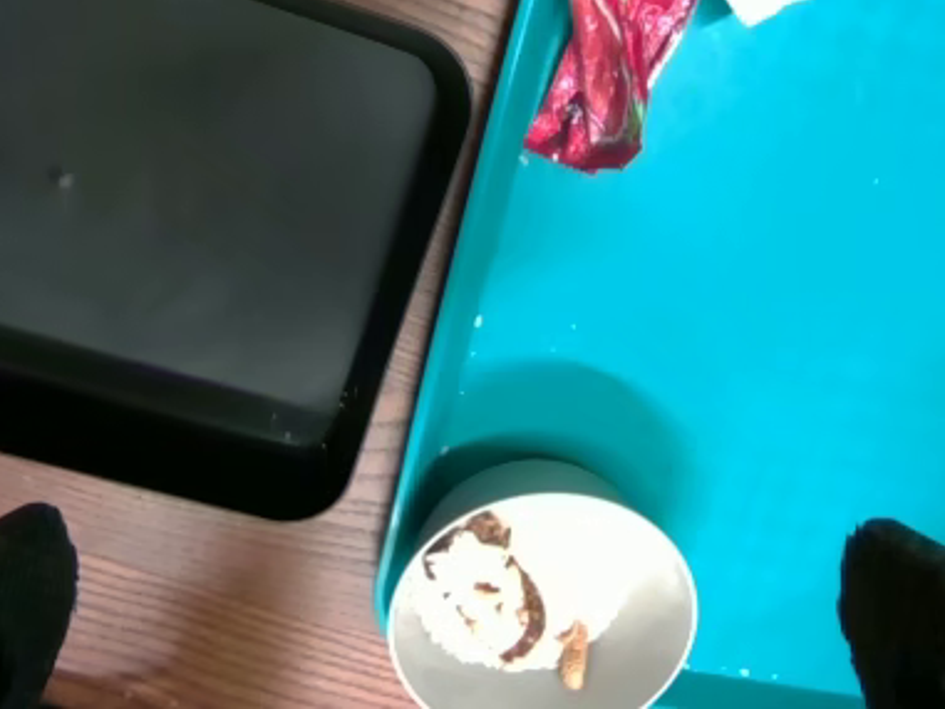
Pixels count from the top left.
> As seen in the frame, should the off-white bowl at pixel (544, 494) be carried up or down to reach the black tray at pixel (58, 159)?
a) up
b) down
a)
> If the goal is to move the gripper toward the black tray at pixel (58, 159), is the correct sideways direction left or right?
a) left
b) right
a)
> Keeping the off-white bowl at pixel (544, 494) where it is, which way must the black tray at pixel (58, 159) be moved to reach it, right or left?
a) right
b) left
a)
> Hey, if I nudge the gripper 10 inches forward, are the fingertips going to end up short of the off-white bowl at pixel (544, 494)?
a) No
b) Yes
a)
